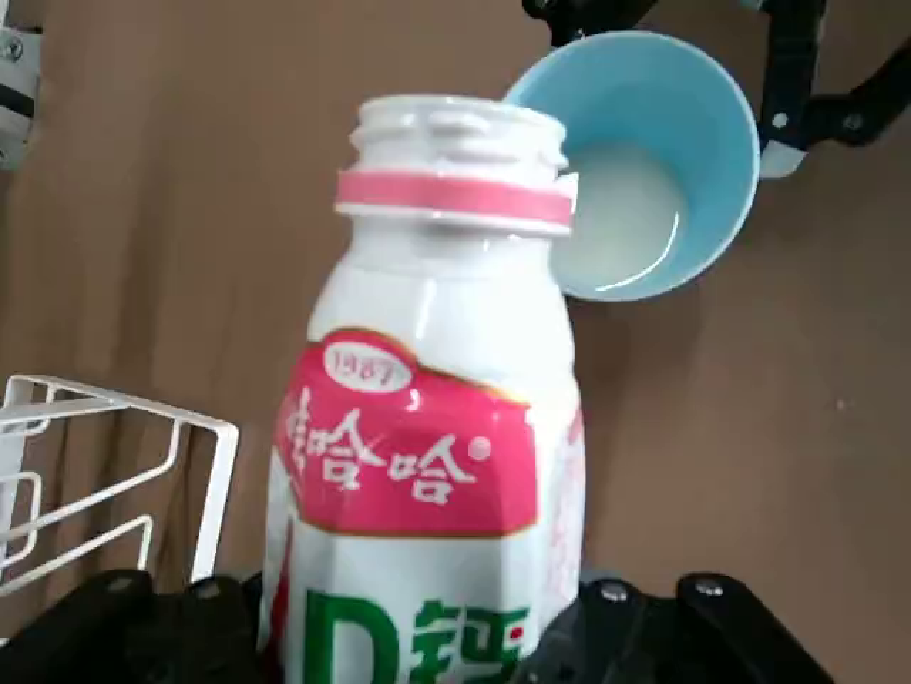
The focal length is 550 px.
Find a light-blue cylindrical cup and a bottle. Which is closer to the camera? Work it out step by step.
Light-blue cylindrical cup: at (628, 91), depth ≈ 18.0 cm
Bottle: at (429, 470), depth ≈ 7.6 cm
Compare the depths: 7.6 < 18.0
Closer: bottle
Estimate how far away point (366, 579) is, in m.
0.08
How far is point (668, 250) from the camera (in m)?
0.21
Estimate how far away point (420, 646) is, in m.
0.08
